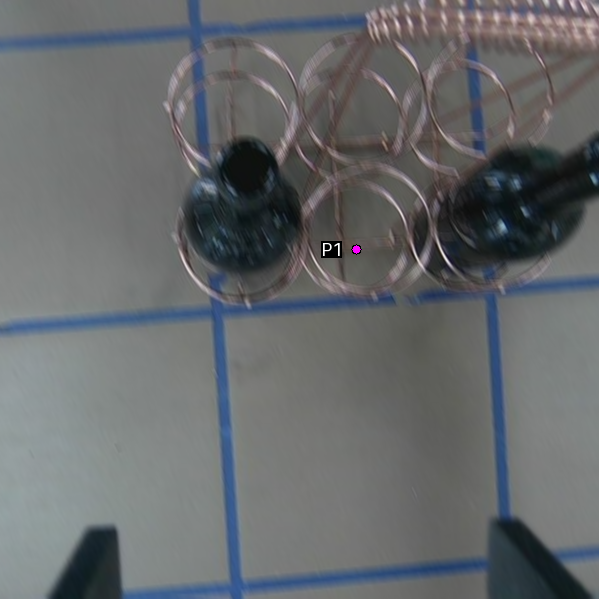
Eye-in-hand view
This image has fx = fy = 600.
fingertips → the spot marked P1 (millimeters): 383
